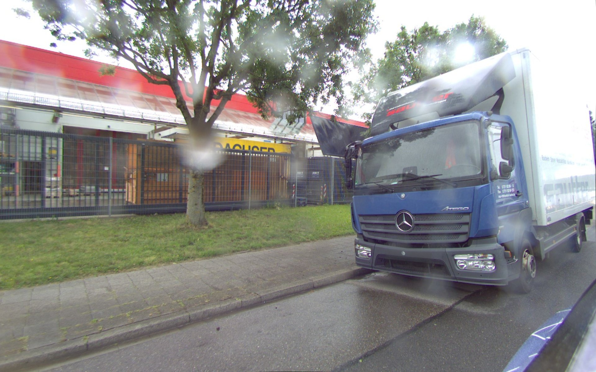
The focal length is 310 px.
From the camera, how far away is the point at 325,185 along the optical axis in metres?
16.6

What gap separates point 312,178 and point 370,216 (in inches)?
474

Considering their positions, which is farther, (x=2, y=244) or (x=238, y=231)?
(x=238, y=231)

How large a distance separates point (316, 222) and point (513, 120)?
20.4ft

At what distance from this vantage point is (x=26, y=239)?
6446 mm

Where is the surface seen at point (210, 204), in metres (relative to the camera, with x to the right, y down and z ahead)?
(-3.22, 0.83, 11.88)

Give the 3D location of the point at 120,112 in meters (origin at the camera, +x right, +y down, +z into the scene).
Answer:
(-10.23, -3.99, 18.23)

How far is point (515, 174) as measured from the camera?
444 cm

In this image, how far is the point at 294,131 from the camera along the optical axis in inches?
1124

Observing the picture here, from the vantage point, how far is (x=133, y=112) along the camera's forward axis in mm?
18740

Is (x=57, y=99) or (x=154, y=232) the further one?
(x=57, y=99)

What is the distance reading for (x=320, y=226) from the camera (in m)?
9.74

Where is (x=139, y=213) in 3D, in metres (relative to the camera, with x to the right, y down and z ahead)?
(-5.34, 1.03, 10.68)

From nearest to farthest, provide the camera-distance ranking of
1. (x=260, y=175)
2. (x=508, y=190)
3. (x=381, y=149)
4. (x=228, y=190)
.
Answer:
(x=508, y=190) < (x=381, y=149) < (x=228, y=190) < (x=260, y=175)

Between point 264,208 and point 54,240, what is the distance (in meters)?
7.44

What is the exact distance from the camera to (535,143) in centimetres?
474

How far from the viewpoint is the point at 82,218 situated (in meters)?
9.47

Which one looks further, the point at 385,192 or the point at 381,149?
the point at 381,149

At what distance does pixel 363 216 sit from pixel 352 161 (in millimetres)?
1097

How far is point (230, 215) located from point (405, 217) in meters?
7.66

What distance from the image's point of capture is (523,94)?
4.81 meters

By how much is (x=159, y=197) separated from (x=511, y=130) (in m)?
10.8

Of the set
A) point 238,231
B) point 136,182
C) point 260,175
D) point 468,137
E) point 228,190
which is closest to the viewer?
point 468,137
